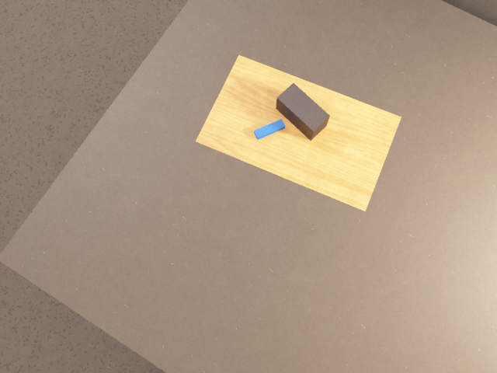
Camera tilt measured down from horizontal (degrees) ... 74
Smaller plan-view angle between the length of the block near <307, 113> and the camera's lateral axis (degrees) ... 46
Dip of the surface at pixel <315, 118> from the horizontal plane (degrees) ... 0
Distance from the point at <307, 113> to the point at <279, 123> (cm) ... 8
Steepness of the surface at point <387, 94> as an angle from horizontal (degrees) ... 0
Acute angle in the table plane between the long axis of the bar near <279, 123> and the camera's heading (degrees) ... 69
